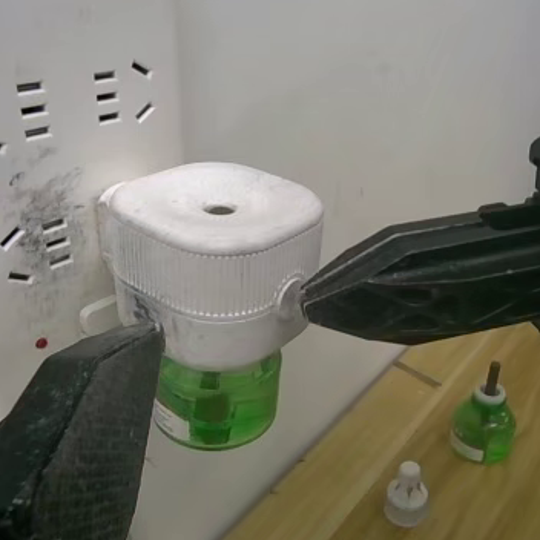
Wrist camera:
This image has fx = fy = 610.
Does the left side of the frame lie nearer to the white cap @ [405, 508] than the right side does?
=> no
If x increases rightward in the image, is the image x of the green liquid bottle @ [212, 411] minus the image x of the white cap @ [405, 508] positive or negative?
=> negative
